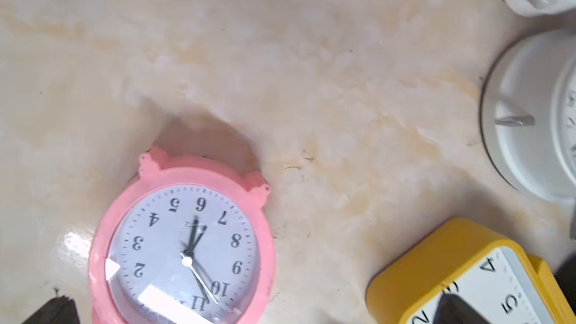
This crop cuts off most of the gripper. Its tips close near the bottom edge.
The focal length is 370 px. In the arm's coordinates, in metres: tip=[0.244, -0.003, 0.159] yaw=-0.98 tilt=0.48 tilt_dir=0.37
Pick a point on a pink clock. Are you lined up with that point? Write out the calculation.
Pink clock: pixel (184, 243)
Going straight down, the gripper lands at: (225, 206)
Error right in the image ≈ -0.024 m
Error up in the image ≈ -0.021 m
Image right, in the arm's axes = (cos(yaw), sin(yaw)) = (cos(-0.98), sin(-0.98)) = (0.557, -0.830)
Image up, in the arm's axes = (-sin(yaw), cos(yaw)) = (0.830, 0.557)
Move = error right × image right + error up × image up = -0.024 × (0.557, -0.830) + (-0.021) × (0.830, 0.557) = (-0.031, 0.008) m
Goal = tip + move = (0.244, -0.003) + (-0.031, 0.008) = (0.213, 0.005) m
Length of the move = √((-0.031)² + 0.008²) = 0.032 m
Lined up (within 0.02 m)? 0.032 ≥ 0.02, so no
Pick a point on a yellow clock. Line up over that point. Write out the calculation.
Yellow clock: pixel (467, 261)
Going straight down, the gripper lands at: (225, 206)
Error right in the image ≈ 0.145 m
Error up in the image ≈ -0.035 m
Image right, in the arm's axes = (cos(yaw), sin(yaw)) = (cos(-0.98), sin(-0.98)) = (0.557, -0.830)
Image up, in the arm's axes = (-sin(yaw), cos(yaw)) = (0.830, 0.557)
Move = error right × image right + error up × image up = 0.145 × (0.557, -0.830) + (-0.035) × (0.830, 0.557) = (0.052, -0.140) m
Goal = tip + move = (0.244, -0.003) + (0.052, -0.140) = (0.296, -0.143) m
Length of the move = √(0.052² + (-0.140)²) = 0.149 m
Lined up to begin with (within 0.02 m)? 0.149 ≥ 0.02, so no
